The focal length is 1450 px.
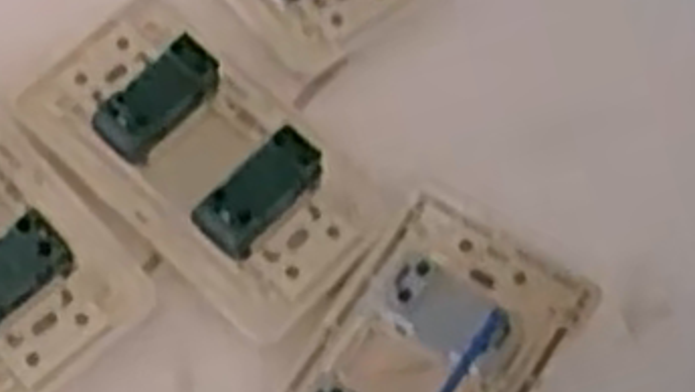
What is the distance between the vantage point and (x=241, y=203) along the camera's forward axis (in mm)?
453

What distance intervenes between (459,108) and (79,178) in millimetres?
131

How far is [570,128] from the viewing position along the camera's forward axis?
19.73 inches

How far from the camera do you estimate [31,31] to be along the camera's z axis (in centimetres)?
50.1

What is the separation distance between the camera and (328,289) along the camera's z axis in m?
0.47

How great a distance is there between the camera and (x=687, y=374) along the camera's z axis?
48.5cm

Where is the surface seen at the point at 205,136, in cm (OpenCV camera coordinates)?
(-4.8, -2.0, 48.7)

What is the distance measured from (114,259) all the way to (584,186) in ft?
0.52

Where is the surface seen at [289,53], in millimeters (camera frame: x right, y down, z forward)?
(-20, -48, 494)

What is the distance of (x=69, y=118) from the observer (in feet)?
1.56

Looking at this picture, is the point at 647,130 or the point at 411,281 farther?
the point at 647,130

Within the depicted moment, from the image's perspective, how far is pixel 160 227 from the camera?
1.552 feet

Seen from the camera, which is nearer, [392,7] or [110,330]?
[110,330]

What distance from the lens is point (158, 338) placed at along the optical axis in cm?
46.9

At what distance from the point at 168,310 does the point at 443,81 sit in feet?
0.40

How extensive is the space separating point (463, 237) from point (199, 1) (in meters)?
0.12

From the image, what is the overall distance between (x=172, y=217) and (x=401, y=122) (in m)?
0.09

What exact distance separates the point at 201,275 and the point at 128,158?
0.04m

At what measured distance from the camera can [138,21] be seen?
1.635ft

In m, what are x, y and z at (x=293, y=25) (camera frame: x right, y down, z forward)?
(-0.018, -0.058, 0.495)
